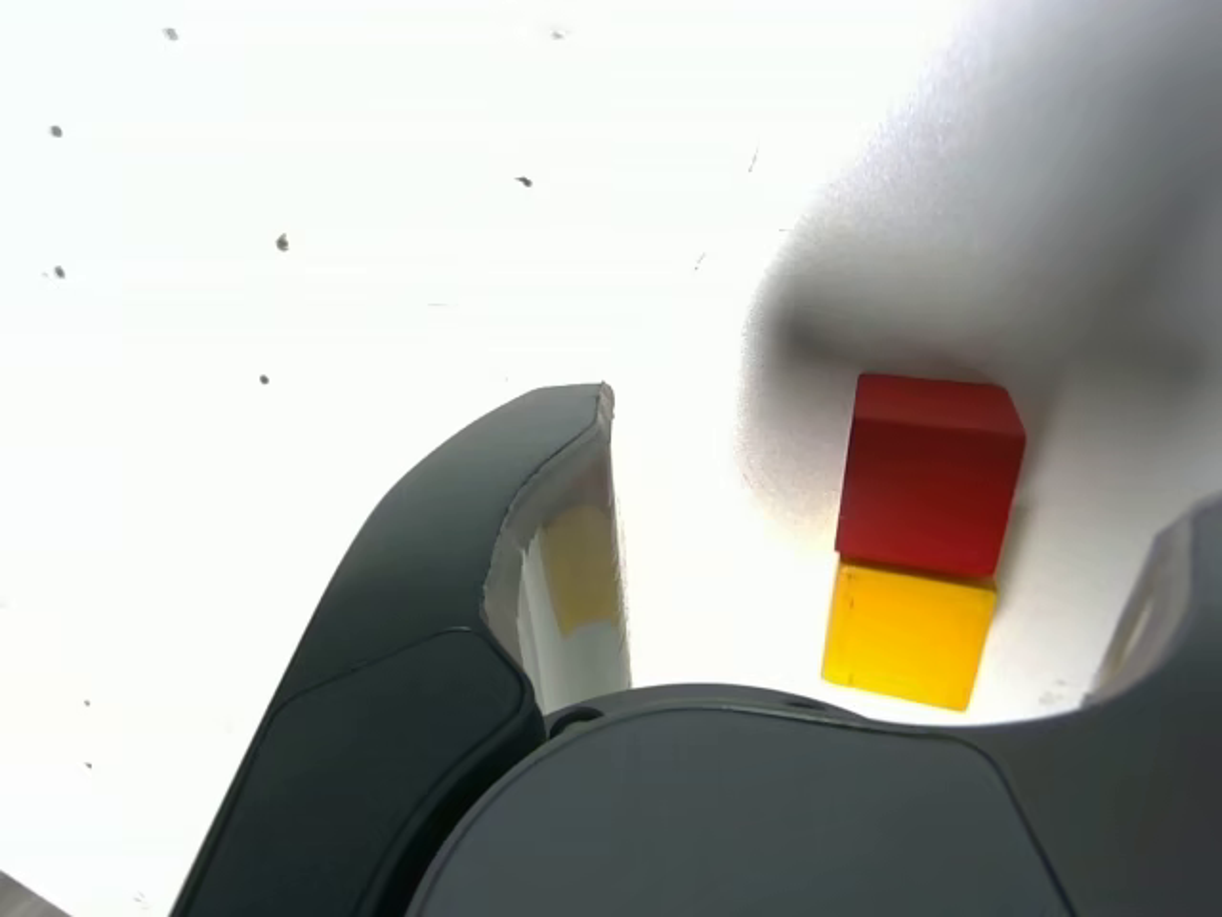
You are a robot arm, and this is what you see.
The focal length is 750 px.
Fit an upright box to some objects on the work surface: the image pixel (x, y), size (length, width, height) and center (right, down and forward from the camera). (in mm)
red cube: [932, 467], [42, 39, 40], [86, 2, 205] mm

